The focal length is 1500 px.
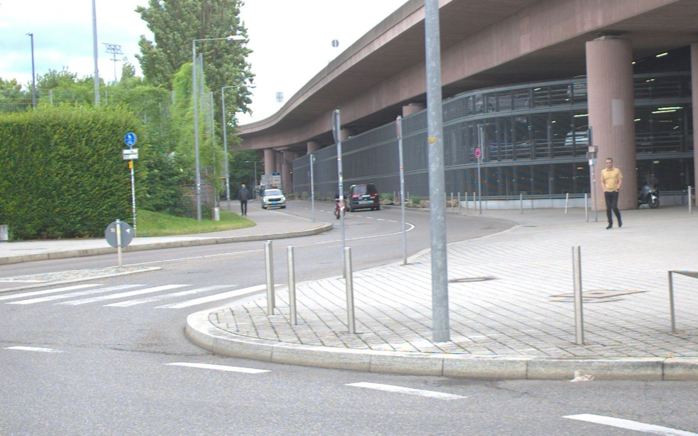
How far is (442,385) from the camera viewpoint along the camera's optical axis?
13.1 metres

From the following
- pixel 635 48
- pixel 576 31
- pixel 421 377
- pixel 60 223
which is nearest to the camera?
pixel 421 377

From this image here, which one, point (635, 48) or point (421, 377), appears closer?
point (421, 377)

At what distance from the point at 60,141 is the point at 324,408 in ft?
116

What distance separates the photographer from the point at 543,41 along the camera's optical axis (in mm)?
74763

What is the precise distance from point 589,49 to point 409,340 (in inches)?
2352

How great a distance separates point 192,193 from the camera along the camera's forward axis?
221 ft

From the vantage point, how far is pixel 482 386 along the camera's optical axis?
12.8 meters

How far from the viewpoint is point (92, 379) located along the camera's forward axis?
47.6ft

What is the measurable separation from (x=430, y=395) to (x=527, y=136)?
219ft

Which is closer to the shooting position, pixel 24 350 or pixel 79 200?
pixel 24 350

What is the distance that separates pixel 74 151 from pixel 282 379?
1302 inches

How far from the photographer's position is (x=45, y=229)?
4570cm

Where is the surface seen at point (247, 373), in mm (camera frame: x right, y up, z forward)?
(-963, -1469, 14321)

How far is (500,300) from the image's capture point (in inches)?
775

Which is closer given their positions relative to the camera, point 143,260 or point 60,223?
point 143,260

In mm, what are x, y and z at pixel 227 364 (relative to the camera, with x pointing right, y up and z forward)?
(-1240, -1481, 15321)

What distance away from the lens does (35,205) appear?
4541 centimetres

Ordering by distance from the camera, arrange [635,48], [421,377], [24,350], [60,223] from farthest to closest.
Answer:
[635,48] > [60,223] > [24,350] > [421,377]

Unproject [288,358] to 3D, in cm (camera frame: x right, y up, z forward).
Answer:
(-61, -141, 1517)

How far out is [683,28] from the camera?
6377 cm

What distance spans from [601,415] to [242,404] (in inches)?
117

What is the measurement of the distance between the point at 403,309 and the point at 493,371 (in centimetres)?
585
